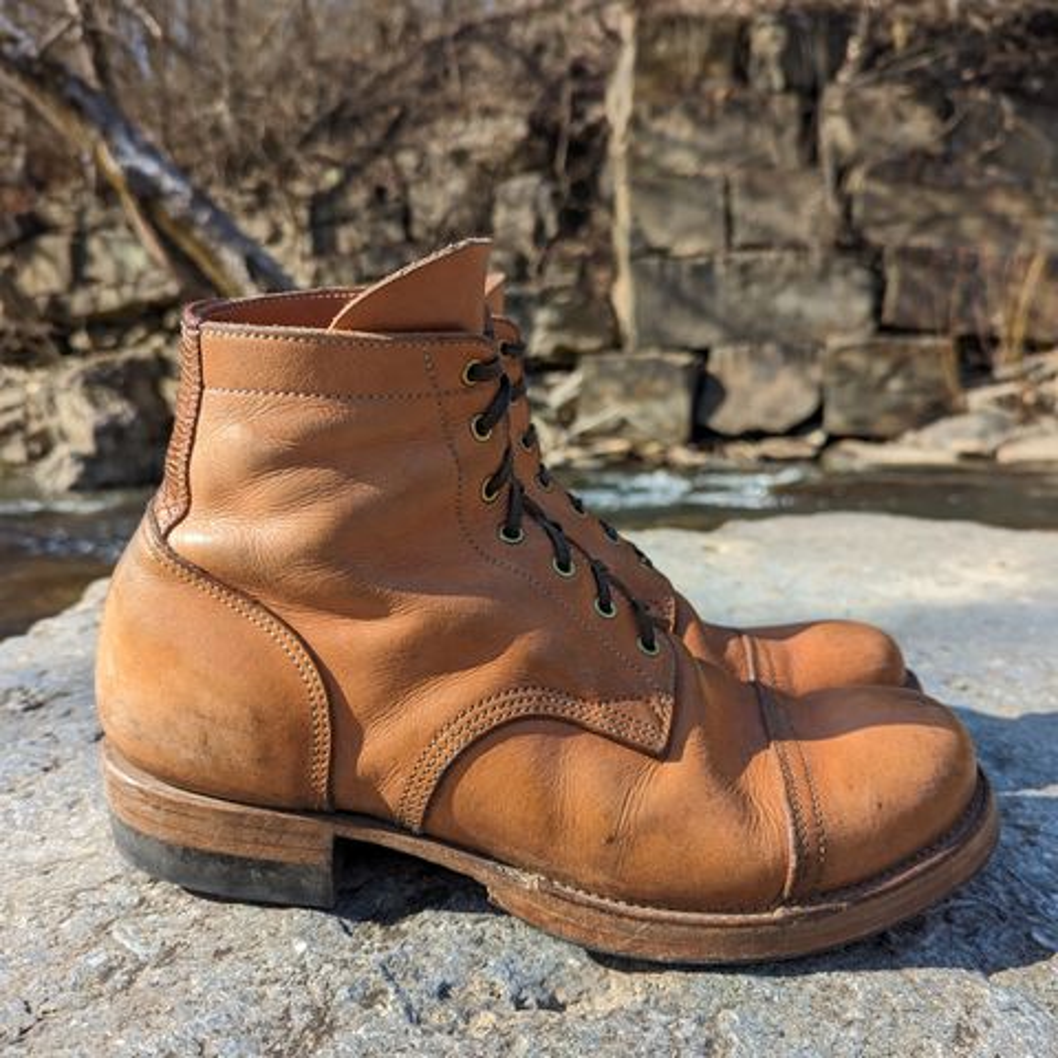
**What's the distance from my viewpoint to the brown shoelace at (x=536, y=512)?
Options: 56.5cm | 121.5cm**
56.5cm

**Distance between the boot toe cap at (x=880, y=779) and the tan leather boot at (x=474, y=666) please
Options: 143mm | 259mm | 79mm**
143mm

